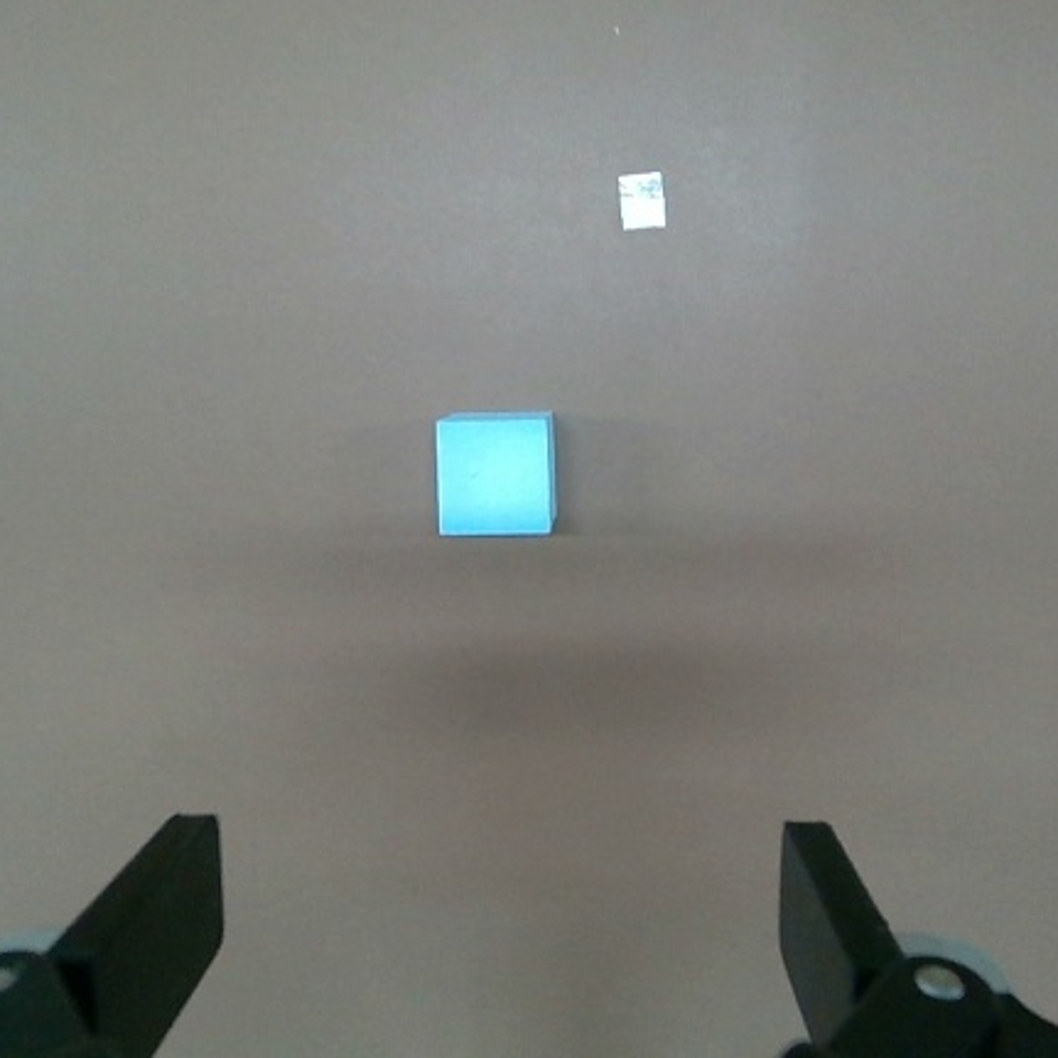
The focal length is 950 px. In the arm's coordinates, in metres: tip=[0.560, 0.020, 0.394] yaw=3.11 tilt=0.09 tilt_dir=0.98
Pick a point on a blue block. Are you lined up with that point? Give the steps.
Blue block: at (494, 455)
Going straight down, the gripper lands at: (581, 473)
Offset right in the picture ≈ -0.043 m
Offset up in the picture ≈ 0.020 m
Picture right, in the arm's axes = (cos(yaw), sin(yaw)) = (cos(3.11), sin(3.11)) = (-1.000, 0.032)
Picture up, in the arm's axes = (-sin(yaw), cos(yaw)) = (-0.032, -1.000)
Move = offset right · picture right + offset up · picture up = -0.043 · (-1.000, 0.032) + 0.020 · (-0.032, -1.000) = (0.042, -0.021) m
Goal = tip + move = (0.560, 0.020) + (0.042, -0.021) = (0.602, -0.001) m
Length of the move = √(0.042² + (-0.021)²) = 0.047 m
Lined up (within 0.02 m)? 0.047 ≥ 0.02, so no
